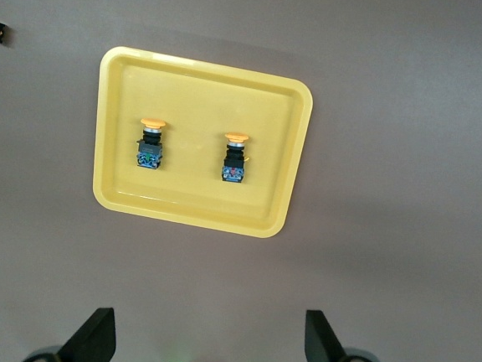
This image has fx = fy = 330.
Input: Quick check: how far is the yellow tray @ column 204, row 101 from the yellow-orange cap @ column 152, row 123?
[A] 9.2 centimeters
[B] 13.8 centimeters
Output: A
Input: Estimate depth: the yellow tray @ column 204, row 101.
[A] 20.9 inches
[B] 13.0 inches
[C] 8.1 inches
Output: A
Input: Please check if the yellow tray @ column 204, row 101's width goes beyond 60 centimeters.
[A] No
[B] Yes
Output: A
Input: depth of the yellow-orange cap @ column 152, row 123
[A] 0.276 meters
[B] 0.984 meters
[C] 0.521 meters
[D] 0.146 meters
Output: C
